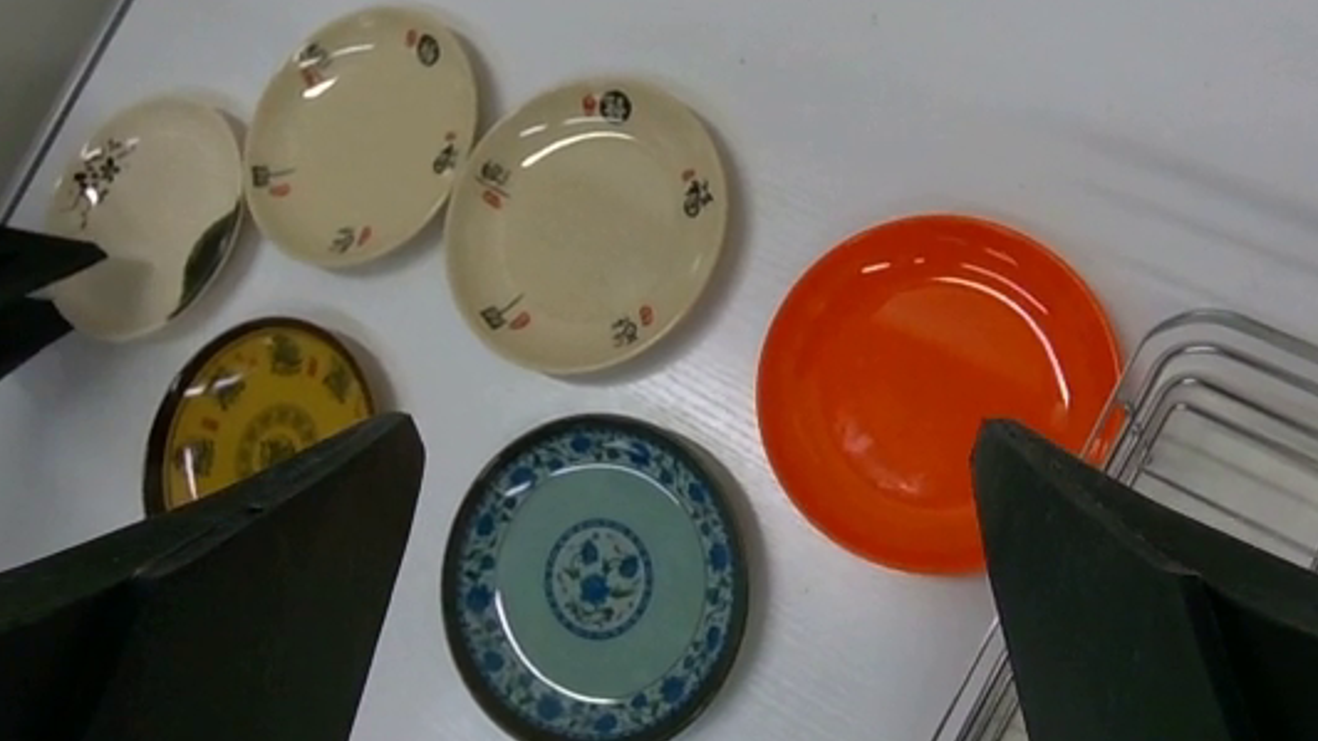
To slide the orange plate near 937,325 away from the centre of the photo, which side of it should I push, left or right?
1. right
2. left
2. left
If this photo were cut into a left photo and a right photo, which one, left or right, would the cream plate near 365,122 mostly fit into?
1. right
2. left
2. left
